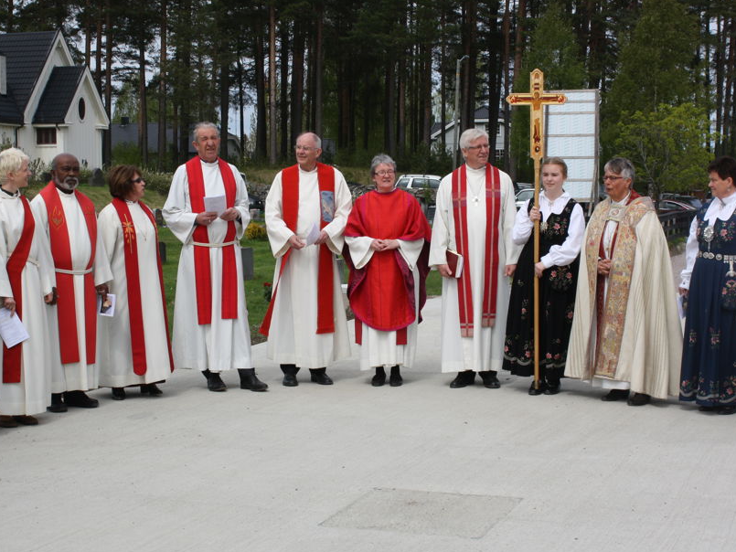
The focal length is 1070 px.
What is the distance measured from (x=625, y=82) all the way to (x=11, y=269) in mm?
33250

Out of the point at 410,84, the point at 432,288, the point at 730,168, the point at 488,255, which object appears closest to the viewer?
the point at 730,168

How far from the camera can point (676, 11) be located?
39.2 meters

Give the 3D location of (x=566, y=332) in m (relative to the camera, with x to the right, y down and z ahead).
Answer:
(1.67, 0.47, 9.04)

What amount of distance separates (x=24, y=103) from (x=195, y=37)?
8624 mm

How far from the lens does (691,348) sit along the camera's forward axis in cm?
827

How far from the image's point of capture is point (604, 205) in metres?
8.81

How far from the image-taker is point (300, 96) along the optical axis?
5649 centimetres

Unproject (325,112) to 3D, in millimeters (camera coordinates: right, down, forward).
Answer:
(-3090, -11736, 77150)

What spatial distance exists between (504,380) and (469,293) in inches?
37.8

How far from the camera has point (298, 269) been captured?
9752mm

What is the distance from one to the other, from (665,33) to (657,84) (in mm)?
2199

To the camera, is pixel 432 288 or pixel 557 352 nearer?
pixel 557 352

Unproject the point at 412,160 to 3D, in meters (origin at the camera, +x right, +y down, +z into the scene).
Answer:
(2.34, -6.05, 56.13)

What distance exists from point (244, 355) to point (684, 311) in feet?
12.1

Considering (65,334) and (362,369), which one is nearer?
(65,334)

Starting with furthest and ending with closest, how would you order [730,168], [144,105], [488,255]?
1. [144,105]
2. [488,255]
3. [730,168]

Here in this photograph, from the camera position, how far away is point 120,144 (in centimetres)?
6412

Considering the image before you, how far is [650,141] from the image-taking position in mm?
34073

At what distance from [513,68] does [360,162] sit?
33.4 feet

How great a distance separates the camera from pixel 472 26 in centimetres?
5147

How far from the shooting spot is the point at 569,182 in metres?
22.5

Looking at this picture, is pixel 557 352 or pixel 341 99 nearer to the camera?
pixel 557 352
